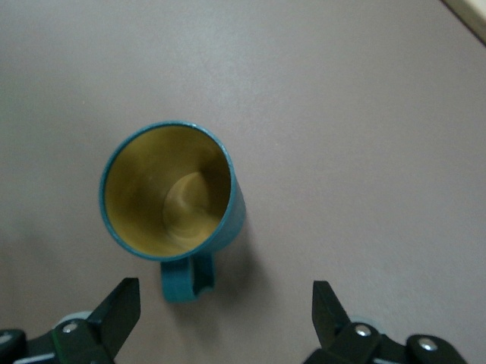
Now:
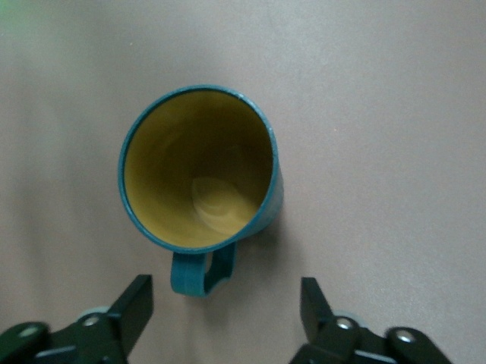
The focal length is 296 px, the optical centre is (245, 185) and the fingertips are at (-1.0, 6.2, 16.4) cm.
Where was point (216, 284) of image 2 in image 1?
[202, 291]
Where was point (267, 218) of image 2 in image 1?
[235, 224]
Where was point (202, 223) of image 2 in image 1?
[178, 246]
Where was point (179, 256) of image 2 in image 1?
[166, 266]
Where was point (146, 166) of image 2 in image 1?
[123, 199]
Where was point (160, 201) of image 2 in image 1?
[139, 228]
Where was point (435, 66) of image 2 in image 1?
[342, 82]
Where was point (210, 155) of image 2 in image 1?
[174, 185]
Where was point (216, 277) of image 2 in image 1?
[200, 285]
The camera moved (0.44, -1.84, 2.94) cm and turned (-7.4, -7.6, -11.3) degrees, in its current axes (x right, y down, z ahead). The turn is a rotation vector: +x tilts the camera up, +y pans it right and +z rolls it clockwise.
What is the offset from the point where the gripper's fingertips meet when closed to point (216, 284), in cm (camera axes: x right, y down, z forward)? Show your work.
Same point in image 1: (202, 291)
Lens distortion: small
Corrected for the turn = (202, 291) rotated by (7.4, 7.6, 11.3) degrees = (227, 243)
Parallax in y = 243 - 284 = -41 px
Pixels from centre = 243 - 185 = 58 px
Depth = (focal length * move down - pixels from centre * move ahead) / parallax = (296 * (-1.84) - 58 * 2.94) / (-41) = (-544.64 - 170.52) / (-41) = -715.16 / (-41) = 17.4 cm
Right of the camera = (x - centre x) * depth / focal length = (216 - 245) * 17.4 / 296 = -1.7 cm
Down from the camera = (y - centre y) * depth / focal length = (284 - 185) * 17.4 / 296 = 5.8 cm
From the fingertips = (right, down, depth) - fingertips = (-1.7, 5.8, 17.4) - (-1.0, 6.2, 16.4) = (-0.7, -0.4, 1.0) cm
Between the fingers? maybe
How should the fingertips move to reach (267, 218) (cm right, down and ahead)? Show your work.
Same point in image 1: (235, 224)
Lens distortion: small
Corrected for the turn = (235, 224) rotated by (7.4, 7.6, 11.3) degrees = (270, 187)
Parallax in y = 187 - 218 = -31 px
Pixels from centre = 187 - 185 = 2 px
Depth = (focal length * move down - pixels from centre * move ahead) / parallax = (296 * (-1.84) - 2 * 2.94) / (-31) = (-544.64 - 5.88) / (-31) = -550.52 / (-31) = 17.8 cm
Right of the camera = (x - centre x) * depth / focal length = (267 - 245) * 17.8 / 296 = 1.3 cm
Down from the camera = (y - centre y) * depth / focal length = (218 - 185) * 17.8 / 296 = 2.0 cm
From the fingertips = (right, down, depth) - fingertips = (1.3, 2.0, 17.8) - (-1.0, 6.2, 16.4) = (2.3, -4.2, 1.4) cm
Between the fingers? no
